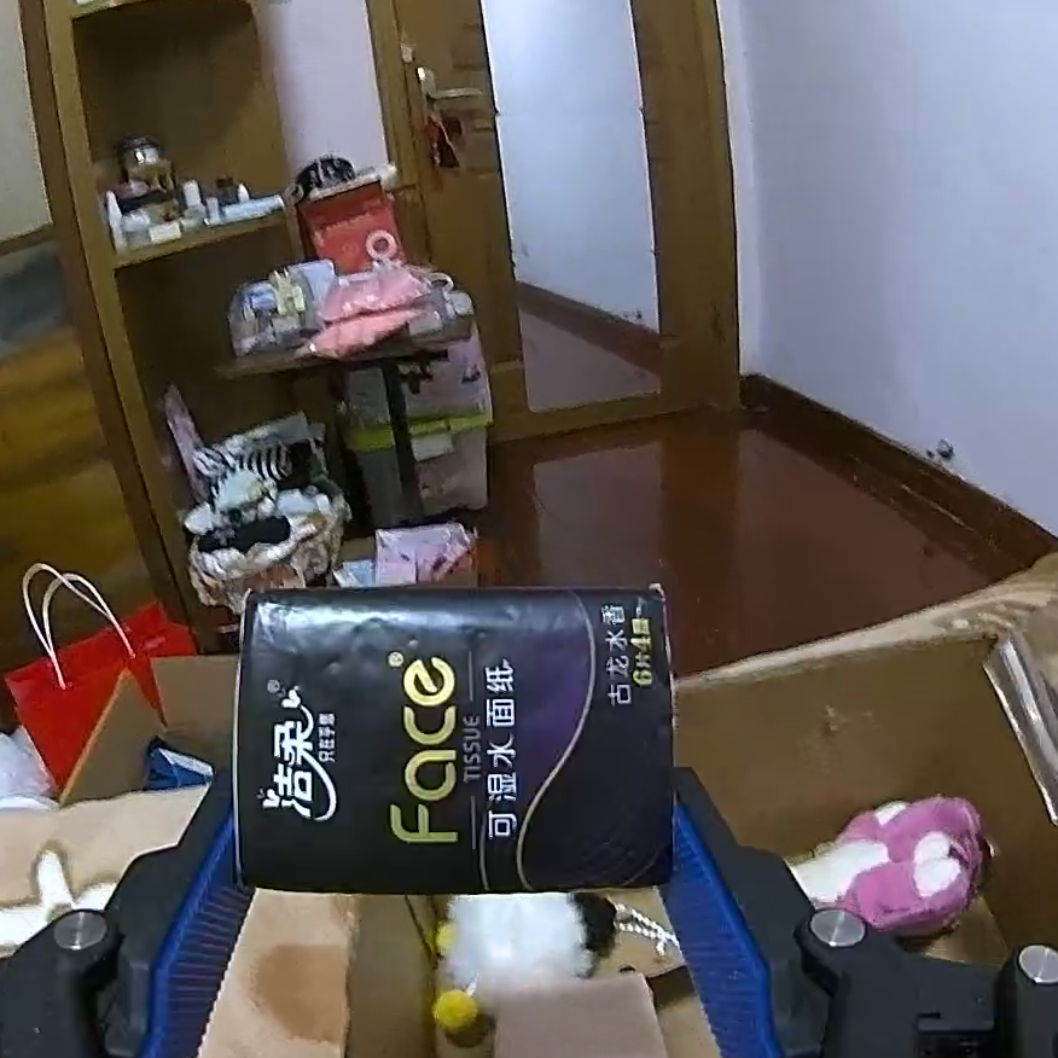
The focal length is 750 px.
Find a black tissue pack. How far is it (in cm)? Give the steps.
Position in the image: (457, 738)
Endpoints: (234, 741), (673, 741)
Span in pixels = 673 − 234 = 439 px
Actual span ≈ 6.1 cm
Depth = focal length × actual span ÷ span in pixels = 750 × 6.1 ÷ 439 = 10.4 cm
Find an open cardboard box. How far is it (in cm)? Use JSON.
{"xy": [807, 696], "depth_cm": 24.2}
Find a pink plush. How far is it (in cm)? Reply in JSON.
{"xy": [910, 859], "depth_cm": 21.6}
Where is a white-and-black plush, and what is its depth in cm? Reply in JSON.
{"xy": [529, 931], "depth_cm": 23.4}
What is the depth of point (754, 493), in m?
1.625
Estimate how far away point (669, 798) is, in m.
0.098
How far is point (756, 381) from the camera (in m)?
1.983
